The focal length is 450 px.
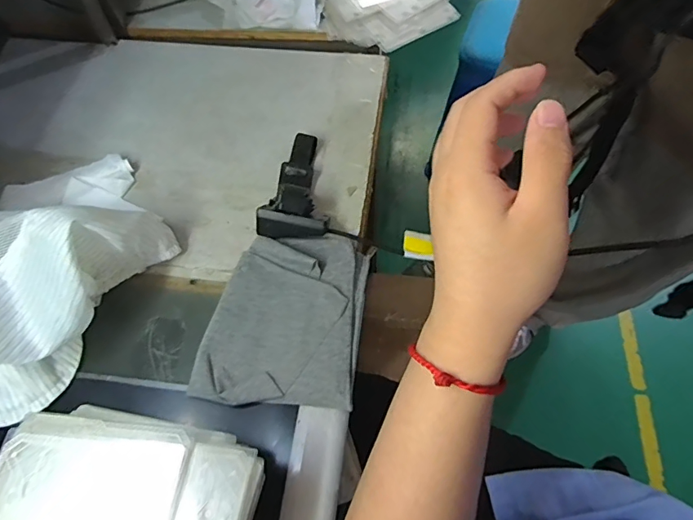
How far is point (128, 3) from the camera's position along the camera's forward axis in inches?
26.10

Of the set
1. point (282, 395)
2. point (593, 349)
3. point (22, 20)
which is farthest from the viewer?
point (593, 349)

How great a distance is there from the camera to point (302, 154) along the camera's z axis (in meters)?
0.495

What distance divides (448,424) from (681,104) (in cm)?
46.1

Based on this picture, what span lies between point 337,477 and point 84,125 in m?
0.497

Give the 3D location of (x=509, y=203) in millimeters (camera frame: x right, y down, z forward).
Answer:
(78, -27, 214)

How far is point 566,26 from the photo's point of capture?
48.5 cm

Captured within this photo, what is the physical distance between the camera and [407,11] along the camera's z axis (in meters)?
0.606

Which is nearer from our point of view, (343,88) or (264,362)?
(264,362)

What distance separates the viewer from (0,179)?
1.719 feet

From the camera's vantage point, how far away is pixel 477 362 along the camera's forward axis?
9.02 inches

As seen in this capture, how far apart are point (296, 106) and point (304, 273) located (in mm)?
226

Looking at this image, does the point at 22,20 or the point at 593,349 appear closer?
the point at 22,20

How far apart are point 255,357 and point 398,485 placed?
190 mm

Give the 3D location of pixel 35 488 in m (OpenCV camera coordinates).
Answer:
(-0.197, 0.144, 0.300)

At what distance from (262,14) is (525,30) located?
1.152 ft

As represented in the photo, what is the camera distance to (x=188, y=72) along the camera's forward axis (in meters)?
0.575

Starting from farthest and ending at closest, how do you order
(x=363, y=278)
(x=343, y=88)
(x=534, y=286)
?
(x=343, y=88), (x=363, y=278), (x=534, y=286)

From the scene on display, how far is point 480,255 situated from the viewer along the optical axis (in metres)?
0.214

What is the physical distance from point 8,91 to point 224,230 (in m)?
0.389

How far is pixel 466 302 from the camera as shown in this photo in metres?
0.223

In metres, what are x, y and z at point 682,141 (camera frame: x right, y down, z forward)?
(0.381, -0.134, 0.504)

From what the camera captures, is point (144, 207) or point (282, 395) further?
point (144, 207)
